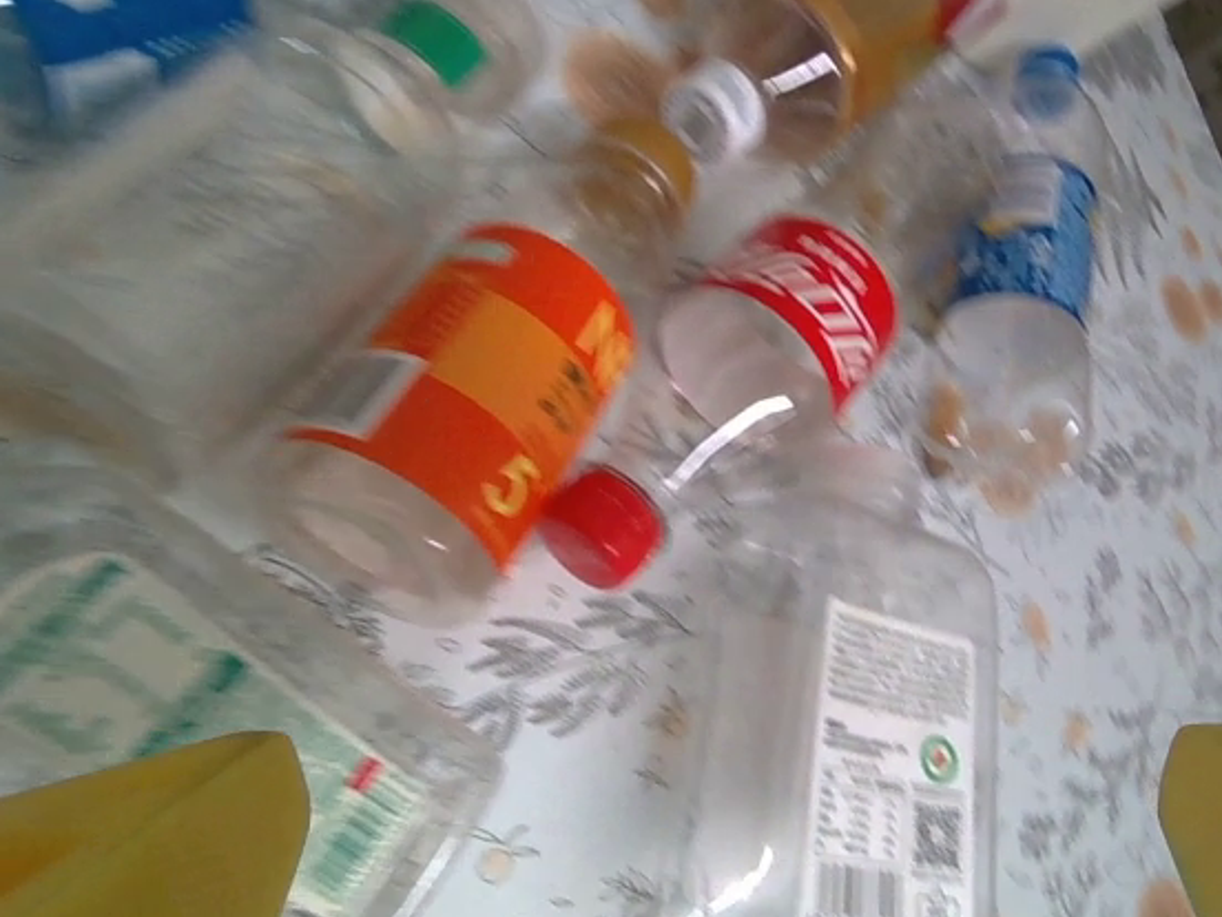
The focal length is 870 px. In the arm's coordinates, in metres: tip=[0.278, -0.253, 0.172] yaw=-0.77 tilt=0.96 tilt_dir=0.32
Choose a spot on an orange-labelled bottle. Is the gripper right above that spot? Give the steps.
Orange-labelled bottle: at (454, 397)
Where the gripper would land: (470, 775)
Error right in the picture ≈ -0.012 m
Error up in the picture ≈ 0.077 m
Picture right, in the arm's axes = (cos(yaw), sin(yaw)) = (cos(-0.77), sin(-0.77)) = (0.718, -0.696)
Picture up, in the arm's axes = (-sin(yaw), cos(yaw)) = (0.696, 0.718)
Move = error right × picture right + error up × picture up = -0.012 × (0.718, -0.696) + 0.077 × (0.696, 0.718) = (0.045, 0.064) m
Goal = tip + move = (0.278, -0.253) + (0.045, 0.064) = (0.323, -0.189) m
Distance to move = √(0.045² + 0.064²) = 0.078 m
Lined up (within 0.02 m)? 0.078 ≥ 0.02, so no
